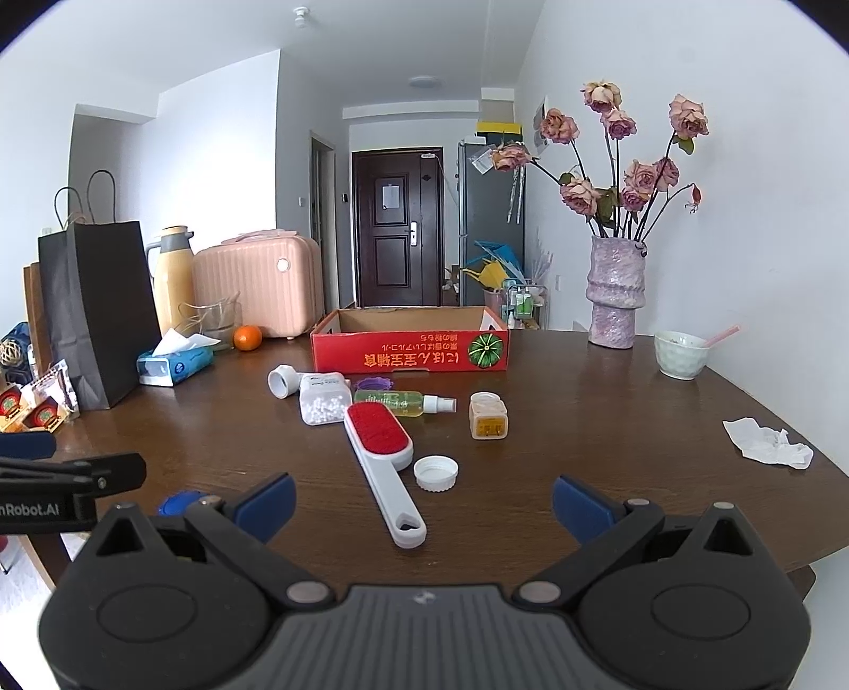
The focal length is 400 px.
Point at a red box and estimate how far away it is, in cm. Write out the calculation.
Pixel: (375, 338)
Edge pixels: (311, 341), (509, 337)
Span in pixels = sqrt((509 - 311)^2 + (341 - 337)^2) = 198 px
True span ≈ 32.5 cm
Distance from the camera = focal length * true span / span in pixels = 400 * 32.5 / 198 = 65.7 cm
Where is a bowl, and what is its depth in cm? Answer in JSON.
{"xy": [679, 353], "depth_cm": 59.6}
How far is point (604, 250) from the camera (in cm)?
73.7
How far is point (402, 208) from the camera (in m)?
4.742
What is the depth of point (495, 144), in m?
2.901
